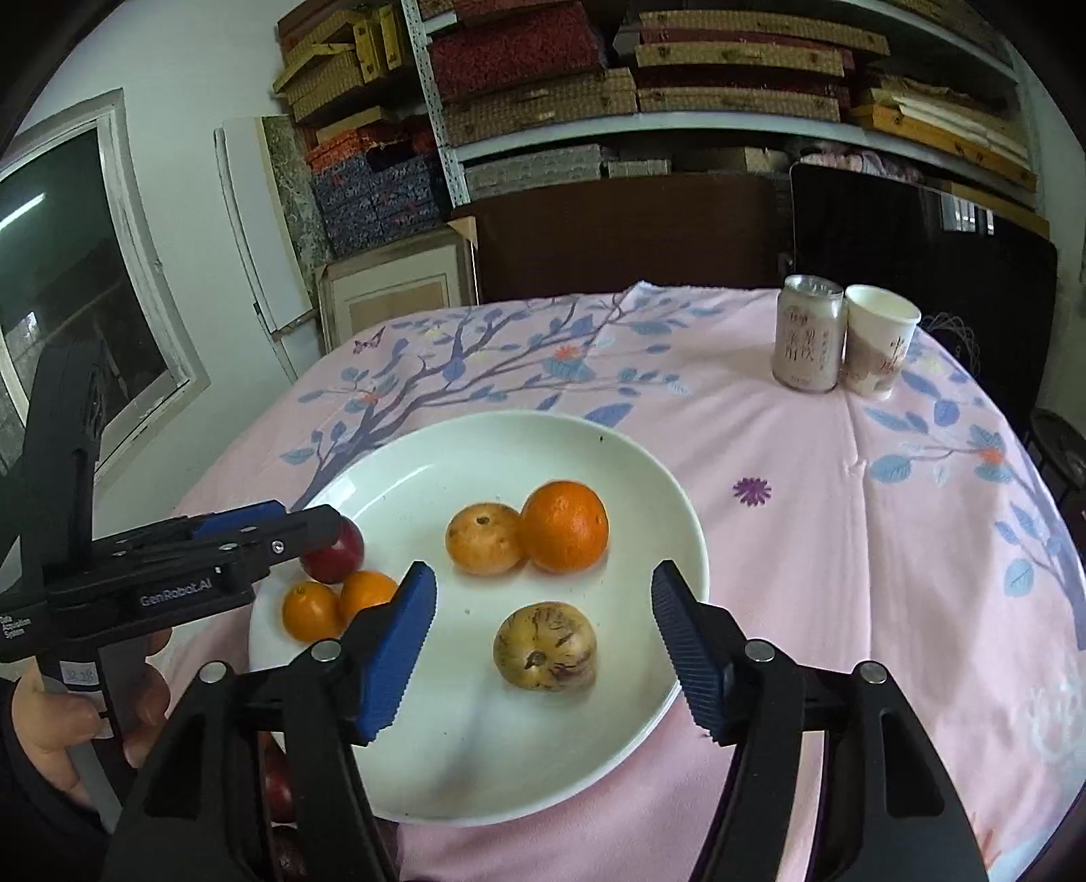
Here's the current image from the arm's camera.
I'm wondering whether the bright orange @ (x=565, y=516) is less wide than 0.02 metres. Nope.
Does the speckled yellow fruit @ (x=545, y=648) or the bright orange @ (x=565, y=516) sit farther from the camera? The bright orange.
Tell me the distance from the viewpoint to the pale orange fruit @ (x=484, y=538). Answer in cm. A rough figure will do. About 21 centimetres.
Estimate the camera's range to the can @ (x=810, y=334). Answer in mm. About 278 millimetres.
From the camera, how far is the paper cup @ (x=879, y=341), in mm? About 248 millimetres.
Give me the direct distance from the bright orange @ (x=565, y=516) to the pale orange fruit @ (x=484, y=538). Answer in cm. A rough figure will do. About 5 centimetres.
